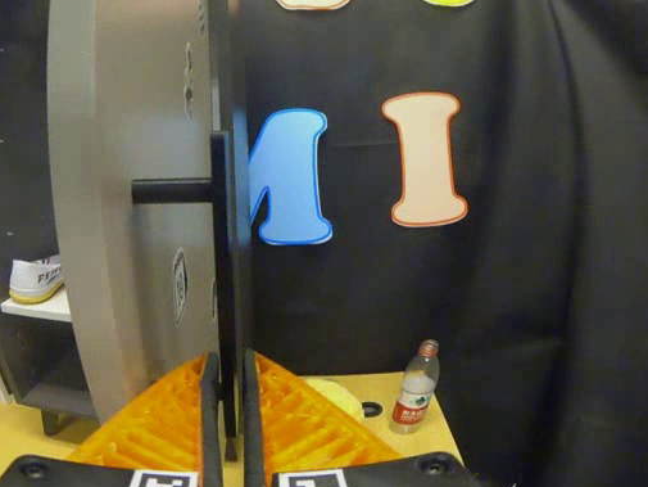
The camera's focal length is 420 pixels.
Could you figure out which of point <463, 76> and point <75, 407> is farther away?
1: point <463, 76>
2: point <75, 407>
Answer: 1
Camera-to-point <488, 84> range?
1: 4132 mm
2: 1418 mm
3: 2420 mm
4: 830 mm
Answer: 4
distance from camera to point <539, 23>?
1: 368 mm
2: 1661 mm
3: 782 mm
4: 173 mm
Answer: 3
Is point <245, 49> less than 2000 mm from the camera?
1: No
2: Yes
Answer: 2
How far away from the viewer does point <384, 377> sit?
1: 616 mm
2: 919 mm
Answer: 2
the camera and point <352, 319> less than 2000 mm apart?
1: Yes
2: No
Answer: 1
